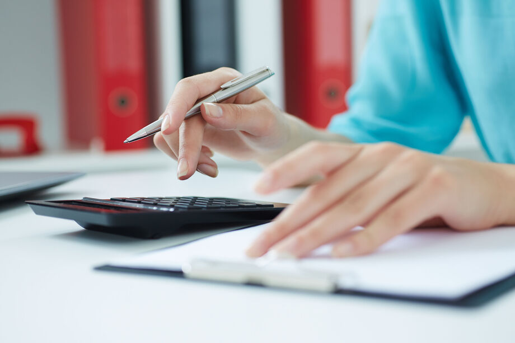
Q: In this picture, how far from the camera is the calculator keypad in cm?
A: 56 cm
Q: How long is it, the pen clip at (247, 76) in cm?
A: 5 cm
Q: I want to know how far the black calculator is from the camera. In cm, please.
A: 51 cm
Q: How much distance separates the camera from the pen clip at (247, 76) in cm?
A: 68 cm
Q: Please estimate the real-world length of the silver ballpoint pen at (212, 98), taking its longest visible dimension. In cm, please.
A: 14 cm
